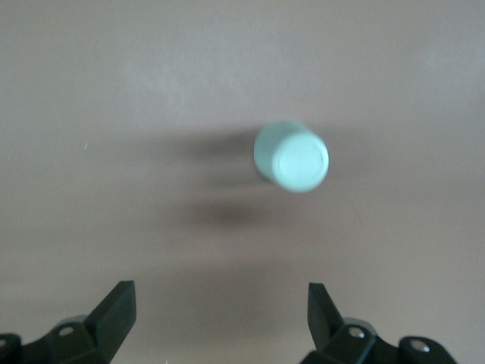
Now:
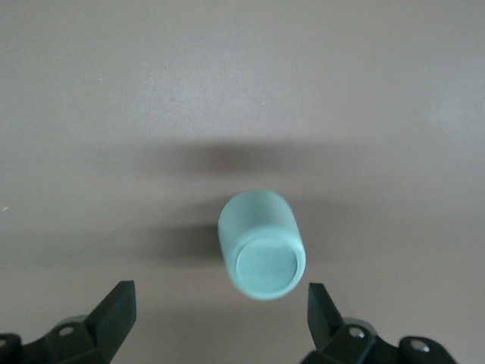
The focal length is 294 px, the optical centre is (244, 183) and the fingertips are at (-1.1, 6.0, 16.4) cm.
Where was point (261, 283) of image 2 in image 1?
[298, 175]
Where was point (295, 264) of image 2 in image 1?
[322, 160]
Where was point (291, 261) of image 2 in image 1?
[318, 157]
